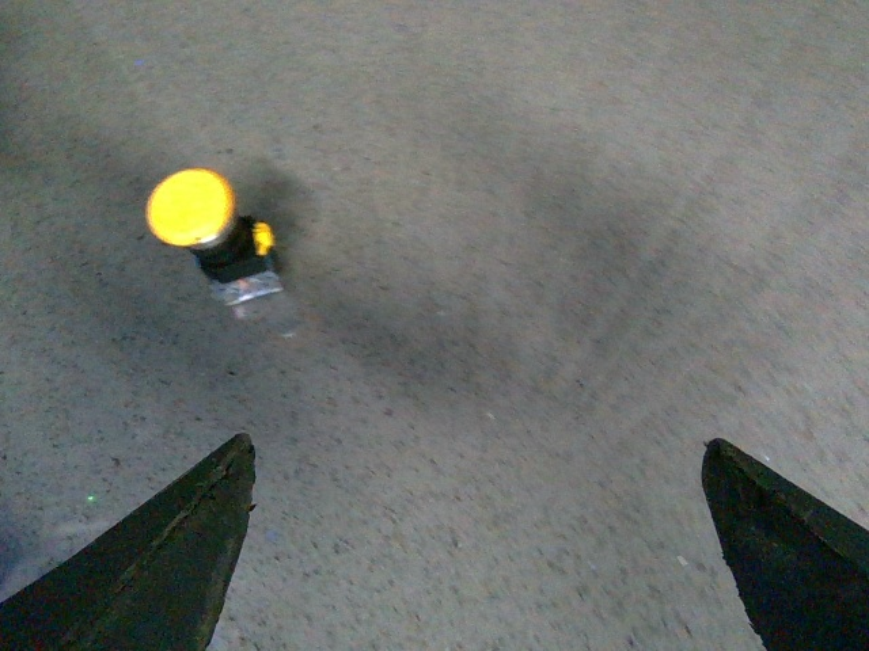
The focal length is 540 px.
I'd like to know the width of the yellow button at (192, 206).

~0.038 metres

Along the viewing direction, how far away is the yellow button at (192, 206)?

~0.238 metres

